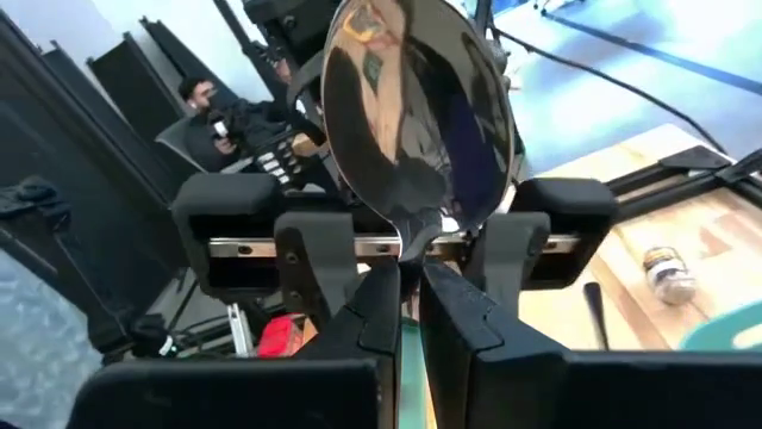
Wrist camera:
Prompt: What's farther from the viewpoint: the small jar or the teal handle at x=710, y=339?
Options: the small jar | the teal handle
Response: the small jar

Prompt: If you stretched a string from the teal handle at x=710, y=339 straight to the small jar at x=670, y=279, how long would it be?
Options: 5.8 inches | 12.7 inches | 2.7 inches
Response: 5.8 inches

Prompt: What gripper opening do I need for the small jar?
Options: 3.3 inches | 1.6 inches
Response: 1.6 inches

